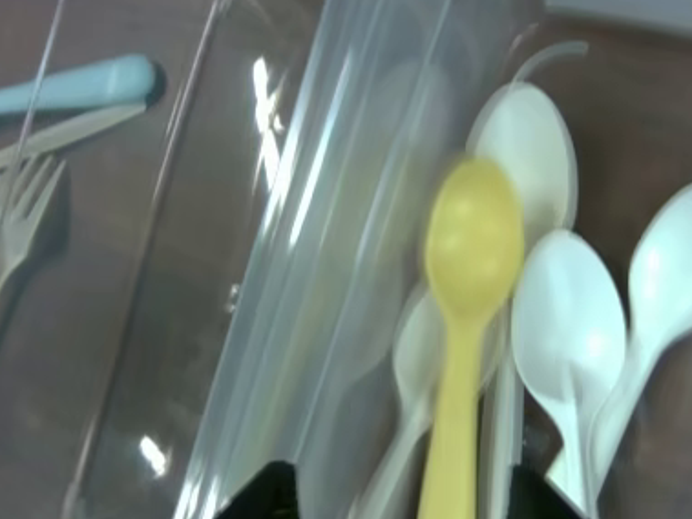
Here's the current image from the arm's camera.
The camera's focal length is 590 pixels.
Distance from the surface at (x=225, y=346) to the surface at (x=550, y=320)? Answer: 13.7 cm.
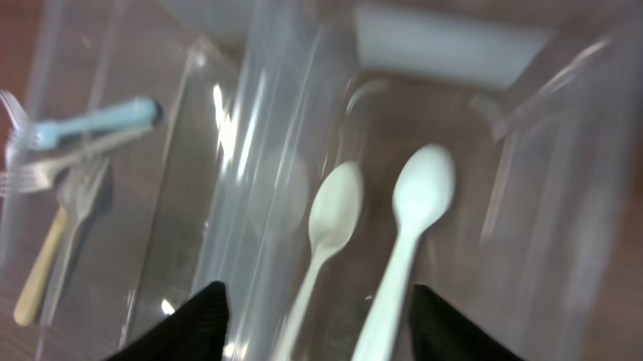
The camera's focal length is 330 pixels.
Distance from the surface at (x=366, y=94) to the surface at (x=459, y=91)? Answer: 6.1 cm.
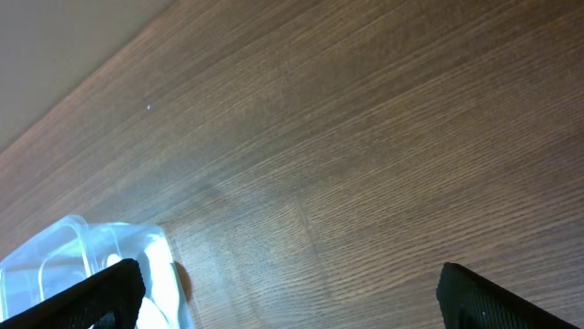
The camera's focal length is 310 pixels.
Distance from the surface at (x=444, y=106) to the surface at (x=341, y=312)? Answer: 18.9 cm.
